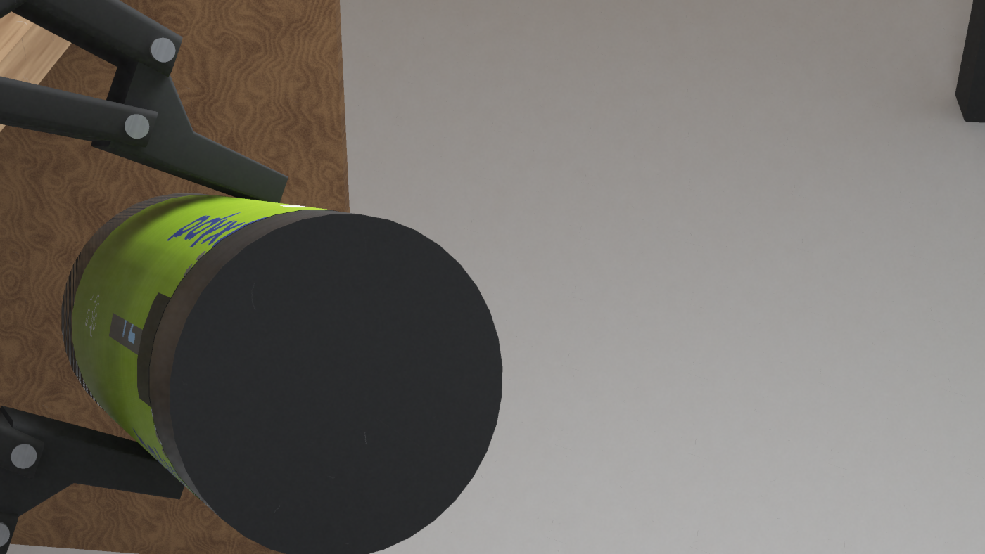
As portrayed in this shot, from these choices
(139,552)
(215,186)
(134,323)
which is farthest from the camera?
(139,552)

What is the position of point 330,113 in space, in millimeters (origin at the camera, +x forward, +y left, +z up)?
(1335, 142, 143)

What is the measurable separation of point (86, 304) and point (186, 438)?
8.0 cm

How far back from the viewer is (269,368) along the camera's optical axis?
22.9cm

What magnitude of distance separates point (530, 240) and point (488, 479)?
1.747 ft

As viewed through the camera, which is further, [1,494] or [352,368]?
[1,494]

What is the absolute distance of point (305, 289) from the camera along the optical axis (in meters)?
0.231

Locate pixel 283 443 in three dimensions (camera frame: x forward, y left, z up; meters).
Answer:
(0.231, 0.032, -0.025)

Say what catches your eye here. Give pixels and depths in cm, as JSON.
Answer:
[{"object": "bottle", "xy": [289, 364], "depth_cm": 23.1}]

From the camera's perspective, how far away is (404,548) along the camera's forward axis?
165.8 centimetres

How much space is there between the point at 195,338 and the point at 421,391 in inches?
1.46

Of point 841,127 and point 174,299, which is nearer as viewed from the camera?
point 174,299

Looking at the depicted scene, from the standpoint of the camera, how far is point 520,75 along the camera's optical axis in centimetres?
266.5

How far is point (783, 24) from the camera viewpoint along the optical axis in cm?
286.5

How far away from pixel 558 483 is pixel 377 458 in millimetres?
1531

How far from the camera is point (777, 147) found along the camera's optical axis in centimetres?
244.8

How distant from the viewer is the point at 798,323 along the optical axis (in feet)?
6.663

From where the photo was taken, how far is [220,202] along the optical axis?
0.286 meters
